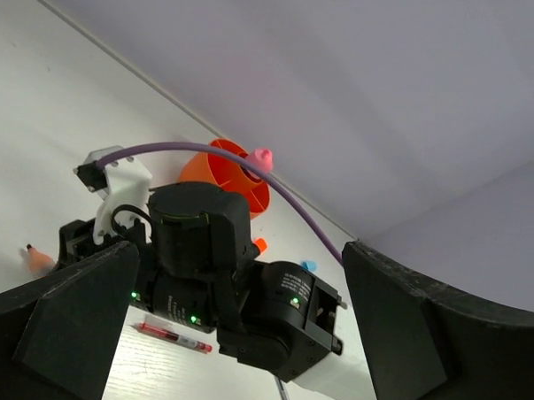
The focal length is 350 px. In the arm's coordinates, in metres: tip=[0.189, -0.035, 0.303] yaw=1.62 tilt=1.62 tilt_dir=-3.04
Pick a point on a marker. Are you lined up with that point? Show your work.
Marker: at (143, 328)
Where the gripper would land if it went straight down: (9, 392)
Error right in the image ≈ 0.111 m
Error up in the image ≈ 0.092 m
Image right, in the arm's axes = (cos(yaw), sin(yaw)) = (cos(1.62), sin(1.62)) = (-0.049, 0.999)
Image up, in the arm's axes = (-sin(yaw), cos(yaw)) = (-0.999, -0.049)
Move = error right · image right + error up · image up = 0.111 · (-0.049, 0.999) + 0.092 · (-0.999, -0.049) = (-0.097, 0.106) m
Target = tip + move = (0.189, -0.035) + (-0.097, 0.106) = (0.092, 0.071) m
Length of the move = √((-0.097)² + 0.106²) = 0.144 m
Lined up (within 0.02 m)? 0.144 ≥ 0.02, so no
